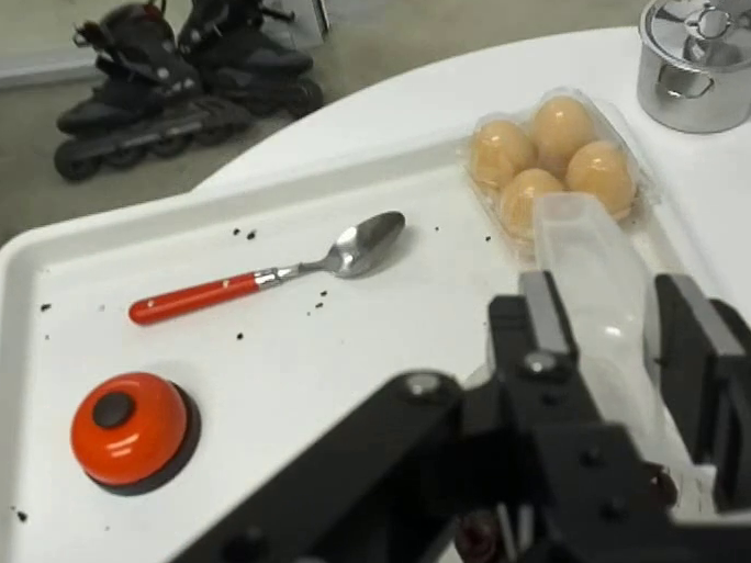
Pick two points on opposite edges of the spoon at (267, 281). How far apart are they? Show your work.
True size ≈ 17.7 cm
Endpoints: (144, 325), (397, 235)
Size in the image = √((397 - 144)² + (325 - 235)²) = 269 px
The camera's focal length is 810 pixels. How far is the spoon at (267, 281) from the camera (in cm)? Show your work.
Distance from the camera = focal length · true size / size in the image = 810 · 17.7 / 269 = 53.3 cm
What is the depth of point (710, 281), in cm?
48.2
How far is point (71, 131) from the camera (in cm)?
169.5
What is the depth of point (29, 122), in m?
1.825
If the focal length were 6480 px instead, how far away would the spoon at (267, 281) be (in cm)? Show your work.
Distance from the camera = focal length · true size / size in the image = 6480 · 17.7 / 269 = 426.4 cm
